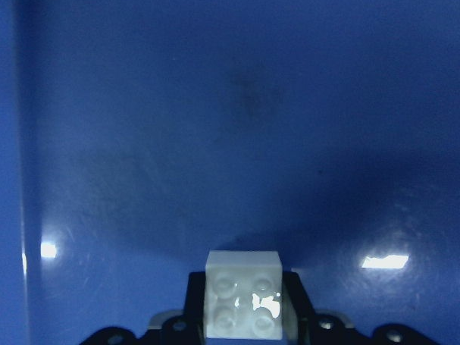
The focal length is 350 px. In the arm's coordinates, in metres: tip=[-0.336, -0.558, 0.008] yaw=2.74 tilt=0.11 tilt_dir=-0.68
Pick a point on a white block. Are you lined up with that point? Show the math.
White block: at (245, 292)
Where the gripper would land: (246, 290)
Gap right in the image ≈ -0.001 m
Gap up in the image ≈ 0.006 m
Image right, in the arm's axes = (cos(yaw), sin(yaw)) = (cos(2.74), sin(2.74)) = (-0.920, 0.391)
Image up, in the arm's axes = (-sin(yaw), cos(yaw)) = (-0.391, -0.920)
Move = gap right · image right + gap up · image up = -0.001 · (-0.920, 0.391) + 0.006 · (-0.391, -0.920) = (-0.001, -0.006) m
New position = tip + move = (-0.336, -0.558) + (-0.001, -0.006) = (-0.337, -0.564) m
Length of the move = √((-0.001)² + (-0.006)²) = 0.006 m
Lined up (within 0.02 m)? 0.006 < 0.02, so yes
